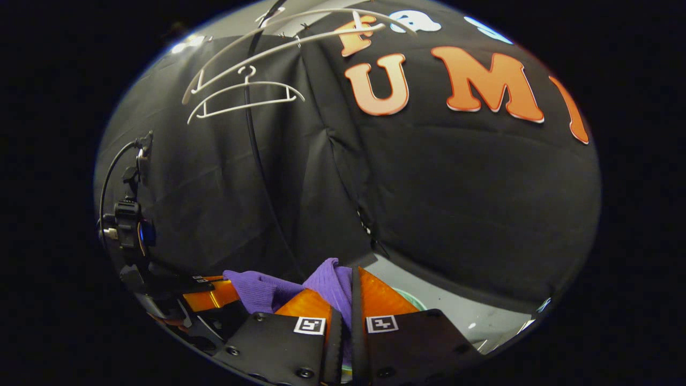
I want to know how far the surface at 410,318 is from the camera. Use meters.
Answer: Around 0.060 meters.
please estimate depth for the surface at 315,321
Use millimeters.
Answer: Around 62 millimeters.
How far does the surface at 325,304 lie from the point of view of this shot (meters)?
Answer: Around 0.080 meters.
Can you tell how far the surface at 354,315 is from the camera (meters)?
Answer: Around 0.070 meters.
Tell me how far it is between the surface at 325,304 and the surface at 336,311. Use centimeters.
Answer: Around 0.9 centimeters.
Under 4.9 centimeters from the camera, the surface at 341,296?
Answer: No.
